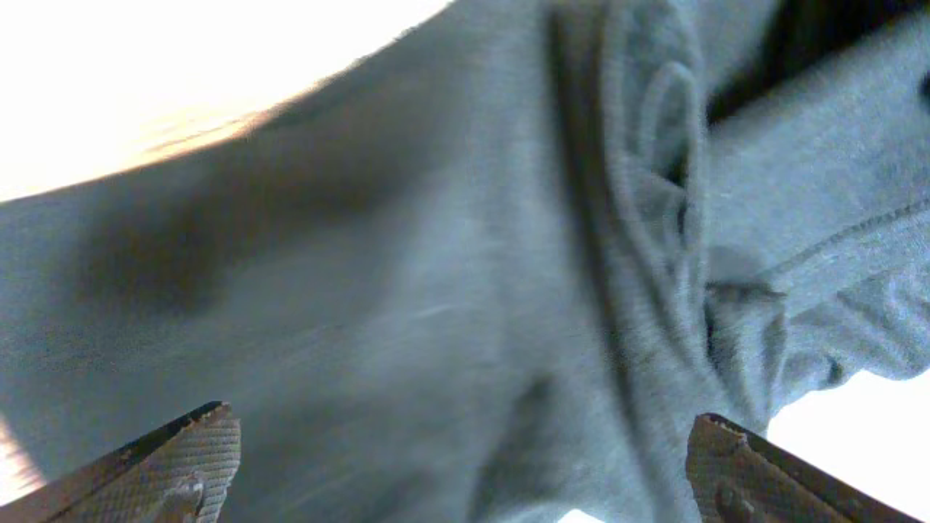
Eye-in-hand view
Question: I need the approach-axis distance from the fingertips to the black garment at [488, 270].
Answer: 0.08 metres forward.

